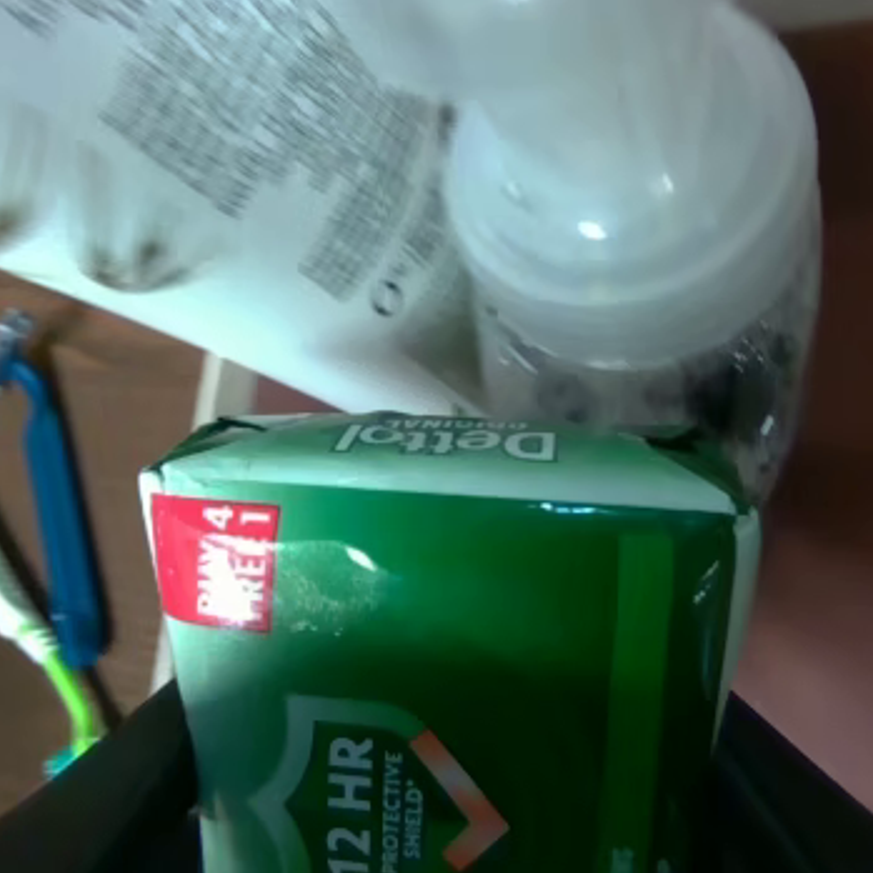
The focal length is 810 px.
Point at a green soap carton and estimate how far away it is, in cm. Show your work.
Location: (454, 584)
Endpoints: (173, 647), (739, 647)
Span in the image = 739 - 173 = 566 px
Real span ≈ 4.8 cm
Distance = focal length · real span / span in the image = 810 · 4.8 / 566 = 6.9 cm
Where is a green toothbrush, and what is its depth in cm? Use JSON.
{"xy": [11, 609], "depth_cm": 24.6}
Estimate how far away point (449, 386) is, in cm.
14.1
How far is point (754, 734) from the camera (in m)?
0.074
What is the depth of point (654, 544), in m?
0.063
